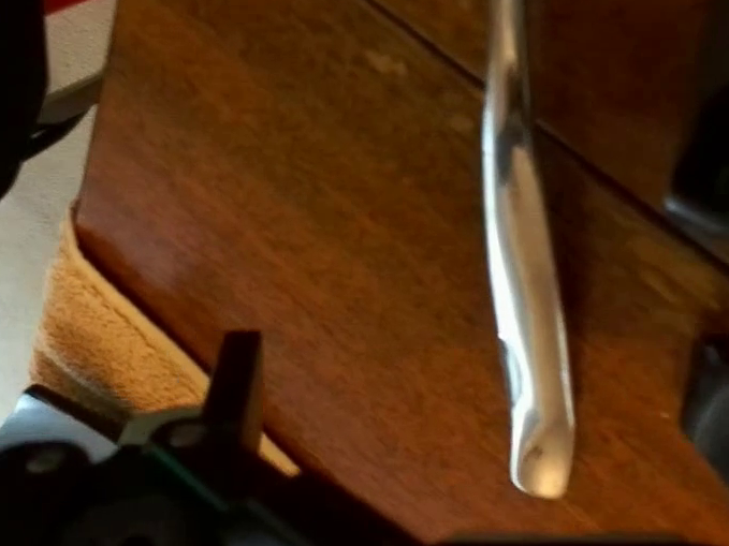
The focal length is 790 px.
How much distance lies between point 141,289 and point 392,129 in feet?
0.410

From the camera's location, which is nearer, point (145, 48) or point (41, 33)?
point (145, 48)

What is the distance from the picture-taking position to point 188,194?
0.739 ft

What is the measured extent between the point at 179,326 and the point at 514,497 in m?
0.121

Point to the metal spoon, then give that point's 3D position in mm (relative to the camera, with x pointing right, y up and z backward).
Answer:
(530, 293), at (36, -4, -173)

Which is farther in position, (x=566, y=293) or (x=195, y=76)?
(x=195, y=76)

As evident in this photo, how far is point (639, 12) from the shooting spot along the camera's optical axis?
137mm

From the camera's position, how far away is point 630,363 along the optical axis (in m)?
0.177

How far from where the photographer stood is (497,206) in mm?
165

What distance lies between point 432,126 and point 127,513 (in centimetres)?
10.2

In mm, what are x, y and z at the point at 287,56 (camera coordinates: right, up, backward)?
(-18, 50, -181)

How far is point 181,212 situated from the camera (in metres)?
0.232

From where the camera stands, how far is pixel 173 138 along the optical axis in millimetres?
216

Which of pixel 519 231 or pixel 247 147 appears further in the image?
pixel 247 147

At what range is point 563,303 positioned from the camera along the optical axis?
17.7 cm

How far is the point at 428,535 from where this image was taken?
252 millimetres

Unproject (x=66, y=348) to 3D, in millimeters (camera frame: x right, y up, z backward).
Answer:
(-113, -28, -293)

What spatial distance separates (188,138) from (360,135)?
0.185ft
